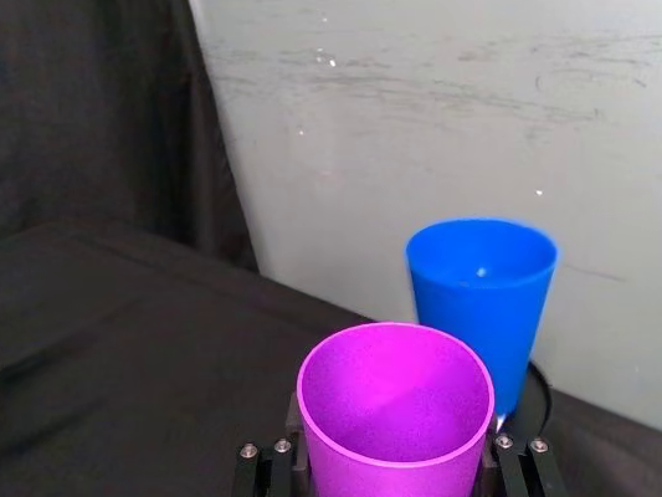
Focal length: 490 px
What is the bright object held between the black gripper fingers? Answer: a plastic cup
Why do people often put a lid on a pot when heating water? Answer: A lid keeps the heat in, so the water boils faster.
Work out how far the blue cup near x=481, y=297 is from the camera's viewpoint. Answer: roughly 0.180m
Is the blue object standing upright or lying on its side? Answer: upright
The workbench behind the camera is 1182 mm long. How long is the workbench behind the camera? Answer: 1182 mm
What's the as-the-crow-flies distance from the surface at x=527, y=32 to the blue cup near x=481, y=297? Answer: roughly 0.449m
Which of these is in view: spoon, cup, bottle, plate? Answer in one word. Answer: cup
